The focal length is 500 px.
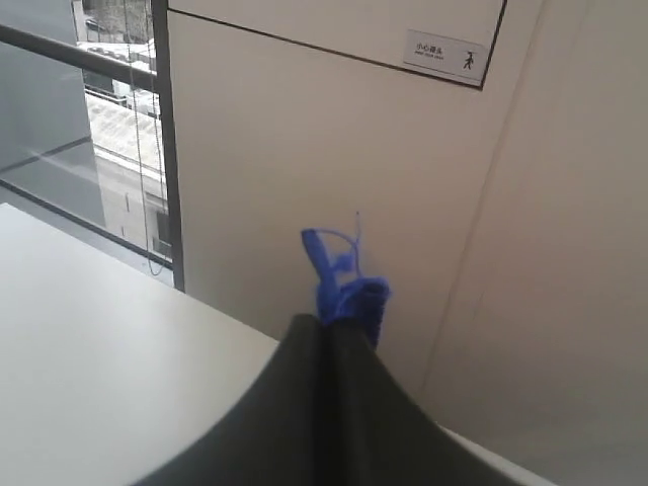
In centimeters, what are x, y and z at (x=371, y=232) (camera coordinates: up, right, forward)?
(-1.9, 11.0, 113.1)

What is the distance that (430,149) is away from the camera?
978mm

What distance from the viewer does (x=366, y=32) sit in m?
0.953

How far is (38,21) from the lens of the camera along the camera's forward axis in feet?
6.272

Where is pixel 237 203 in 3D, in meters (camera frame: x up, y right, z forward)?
(0.056, -0.227, 1.328)

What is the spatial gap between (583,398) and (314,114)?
80.9 centimetres

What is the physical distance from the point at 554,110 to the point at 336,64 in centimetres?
42.0

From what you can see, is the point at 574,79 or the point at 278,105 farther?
the point at 278,105

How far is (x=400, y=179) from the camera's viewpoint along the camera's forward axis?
1.040 metres

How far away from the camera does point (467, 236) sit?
1.013m

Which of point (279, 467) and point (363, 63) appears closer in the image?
point (279, 467)

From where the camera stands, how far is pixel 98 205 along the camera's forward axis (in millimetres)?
2547

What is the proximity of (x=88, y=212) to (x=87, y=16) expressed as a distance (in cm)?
123.0

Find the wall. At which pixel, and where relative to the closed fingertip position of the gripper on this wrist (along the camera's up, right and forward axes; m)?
[305,152], offset (0.196, -0.039, 1.023)

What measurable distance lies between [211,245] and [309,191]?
1.389 feet

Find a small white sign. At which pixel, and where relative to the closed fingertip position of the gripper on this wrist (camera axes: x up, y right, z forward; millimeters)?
[443,57], offset (330, 217, 776)

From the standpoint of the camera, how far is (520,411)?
43.71 inches

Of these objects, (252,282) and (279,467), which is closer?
(279,467)

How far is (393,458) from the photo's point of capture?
0.212 ft
